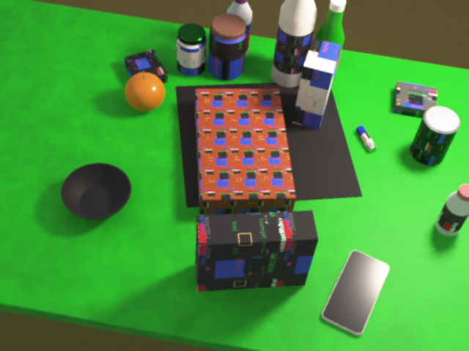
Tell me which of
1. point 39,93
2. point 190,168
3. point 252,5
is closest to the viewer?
point 190,168

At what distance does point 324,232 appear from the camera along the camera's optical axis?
1.28 metres

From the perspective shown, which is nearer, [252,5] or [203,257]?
[203,257]

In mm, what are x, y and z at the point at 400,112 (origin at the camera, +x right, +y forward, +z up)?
(367, 1482, 140)

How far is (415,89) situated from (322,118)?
23.7cm

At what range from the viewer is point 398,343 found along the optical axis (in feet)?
3.79

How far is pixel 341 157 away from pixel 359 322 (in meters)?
0.38

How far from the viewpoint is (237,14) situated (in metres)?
1.47

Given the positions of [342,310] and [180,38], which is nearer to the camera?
[342,310]

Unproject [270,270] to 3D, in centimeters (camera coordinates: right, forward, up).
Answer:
(6.2, 115.6, -16.5)

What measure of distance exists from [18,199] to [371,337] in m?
0.70

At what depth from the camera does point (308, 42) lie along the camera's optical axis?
1.43 meters

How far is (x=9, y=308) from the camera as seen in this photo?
45.80 inches

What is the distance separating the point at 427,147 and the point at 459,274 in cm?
26.8

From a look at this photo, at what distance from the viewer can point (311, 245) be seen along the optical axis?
3.612 ft

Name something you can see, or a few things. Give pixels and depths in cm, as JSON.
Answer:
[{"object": "box", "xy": [413, 99], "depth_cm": 148.2}]

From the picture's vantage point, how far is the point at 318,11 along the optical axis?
3176 mm

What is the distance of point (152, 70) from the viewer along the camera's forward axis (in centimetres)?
148.4
